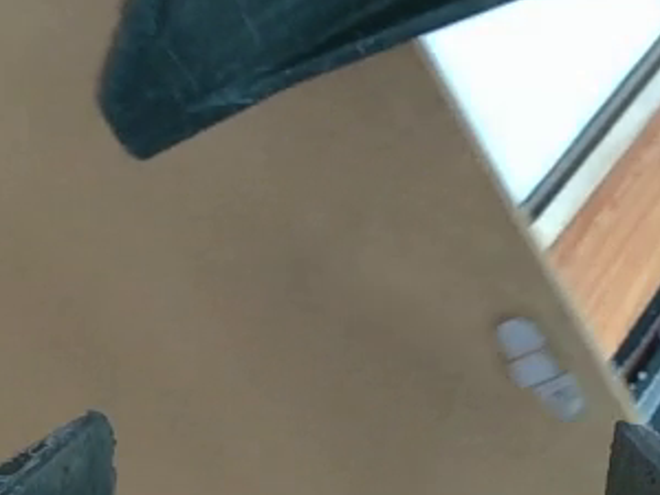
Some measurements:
How far into the scene is the spot at (608, 412), counting from the camera in millimetres?
about 165 mm

For this image, is the spot at (498, 298) less than 80 mm away from the camera?
no

Tell me if the spot at (610, 419) is nearer to the camera than 67 mm.
no

